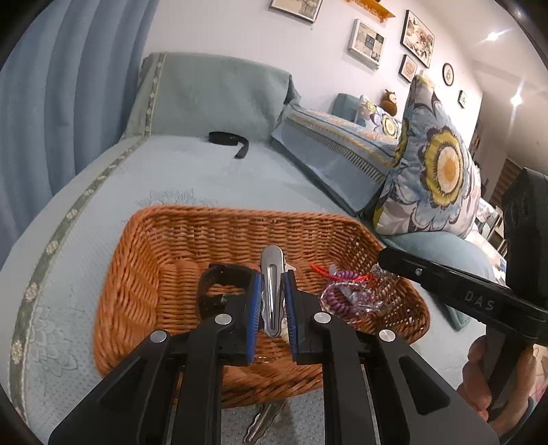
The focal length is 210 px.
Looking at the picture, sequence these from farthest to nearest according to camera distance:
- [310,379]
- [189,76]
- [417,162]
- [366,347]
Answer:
[189,76]
[417,162]
[310,379]
[366,347]

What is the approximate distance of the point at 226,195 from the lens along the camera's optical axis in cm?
40.6

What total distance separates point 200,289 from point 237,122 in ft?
3.180

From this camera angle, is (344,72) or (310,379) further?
(344,72)

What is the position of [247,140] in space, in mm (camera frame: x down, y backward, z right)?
(-406, -926, -125)

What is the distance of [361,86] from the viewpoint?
119.0 cm

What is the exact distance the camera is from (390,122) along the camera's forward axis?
1.111m

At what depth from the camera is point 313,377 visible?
104 millimetres

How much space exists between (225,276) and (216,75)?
1.024 metres

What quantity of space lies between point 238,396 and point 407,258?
0.496ft

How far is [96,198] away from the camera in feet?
0.960

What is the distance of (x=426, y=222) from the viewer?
388mm

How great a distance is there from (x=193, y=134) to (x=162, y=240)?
2.803 ft

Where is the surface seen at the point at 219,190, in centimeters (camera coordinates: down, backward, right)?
(-7.4, -41.9, -11.2)

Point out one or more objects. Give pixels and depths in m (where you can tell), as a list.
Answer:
- black strap (228, 140): 0.846 m
- wicker basket (144, 274): 0.165 m
- silver hair clip (272, 291): 0.125 m
- black band (219, 277)

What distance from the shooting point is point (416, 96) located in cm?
31.4

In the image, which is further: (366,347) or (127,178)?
(127,178)

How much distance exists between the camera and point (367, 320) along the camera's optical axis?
0.205 meters
